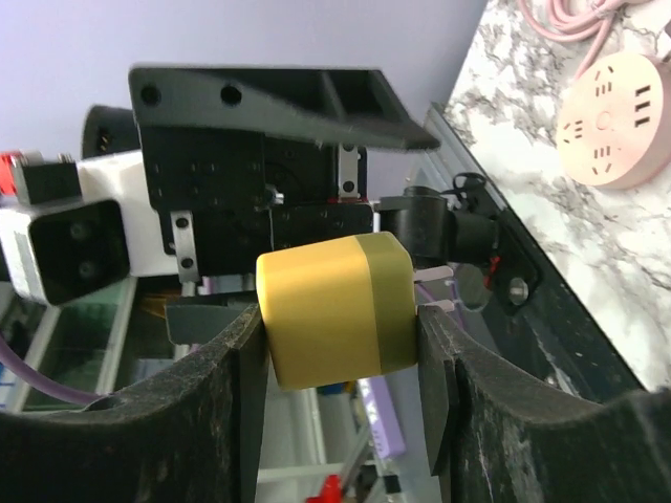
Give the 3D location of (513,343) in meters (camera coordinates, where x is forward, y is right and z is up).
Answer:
(0.493, 0.199, -0.103)

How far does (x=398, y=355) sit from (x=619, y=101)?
1.086 feet

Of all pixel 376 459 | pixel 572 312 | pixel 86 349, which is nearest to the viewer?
pixel 572 312

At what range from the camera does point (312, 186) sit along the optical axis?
227mm

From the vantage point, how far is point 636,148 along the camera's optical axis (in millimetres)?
327

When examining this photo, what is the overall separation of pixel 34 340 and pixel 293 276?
2.514m

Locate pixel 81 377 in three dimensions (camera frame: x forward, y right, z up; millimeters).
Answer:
(2161, -1163, -581)

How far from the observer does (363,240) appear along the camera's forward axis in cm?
14.0

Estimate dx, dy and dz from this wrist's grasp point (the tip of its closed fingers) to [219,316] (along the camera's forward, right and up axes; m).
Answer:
(0.056, -0.055, -0.010)

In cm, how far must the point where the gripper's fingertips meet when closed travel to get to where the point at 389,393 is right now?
71.2

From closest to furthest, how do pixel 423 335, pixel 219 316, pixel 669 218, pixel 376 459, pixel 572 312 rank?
1. pixel 423 335
2. pixel 219 316
3. pixel 669 218
4. pixel 572 312
5. pixel 376 459

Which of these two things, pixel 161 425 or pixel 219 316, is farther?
pixel 219 316

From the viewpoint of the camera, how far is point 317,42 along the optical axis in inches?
25.69

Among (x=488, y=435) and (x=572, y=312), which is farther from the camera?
(x=572, y=312)

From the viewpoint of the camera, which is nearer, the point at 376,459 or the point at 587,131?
the point at 587,131

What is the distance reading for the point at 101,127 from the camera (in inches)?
10.48

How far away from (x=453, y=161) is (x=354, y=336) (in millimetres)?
566

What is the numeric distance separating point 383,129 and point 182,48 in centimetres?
59.5

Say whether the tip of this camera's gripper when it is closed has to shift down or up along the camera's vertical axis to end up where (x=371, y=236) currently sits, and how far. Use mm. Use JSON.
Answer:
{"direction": "up", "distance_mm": 24}

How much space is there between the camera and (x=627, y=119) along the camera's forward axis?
0.335 metres

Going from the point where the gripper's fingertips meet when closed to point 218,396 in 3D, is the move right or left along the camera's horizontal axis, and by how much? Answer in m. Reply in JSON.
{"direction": "left", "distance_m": 0.026}

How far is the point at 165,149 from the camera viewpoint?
195 mm

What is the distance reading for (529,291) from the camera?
47.1 centimetres

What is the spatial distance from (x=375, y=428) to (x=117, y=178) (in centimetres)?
68.0

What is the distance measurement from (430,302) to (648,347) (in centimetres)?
35.6

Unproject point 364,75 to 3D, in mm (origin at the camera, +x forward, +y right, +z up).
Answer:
(193, 13, 75)

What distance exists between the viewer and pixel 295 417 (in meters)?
2.380
